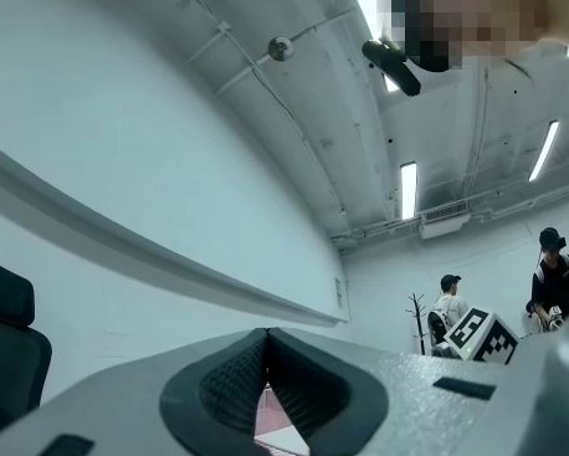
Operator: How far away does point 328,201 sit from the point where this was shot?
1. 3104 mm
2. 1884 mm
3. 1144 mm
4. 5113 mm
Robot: 1
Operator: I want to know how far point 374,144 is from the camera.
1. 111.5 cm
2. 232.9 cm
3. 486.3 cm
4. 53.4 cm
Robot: 2
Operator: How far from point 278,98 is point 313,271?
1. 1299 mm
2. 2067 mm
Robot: 2
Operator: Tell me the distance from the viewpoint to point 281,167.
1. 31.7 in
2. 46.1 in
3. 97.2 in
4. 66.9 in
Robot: 3
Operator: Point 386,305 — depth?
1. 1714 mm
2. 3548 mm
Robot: 2
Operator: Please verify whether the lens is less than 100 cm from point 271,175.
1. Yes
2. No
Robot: 2
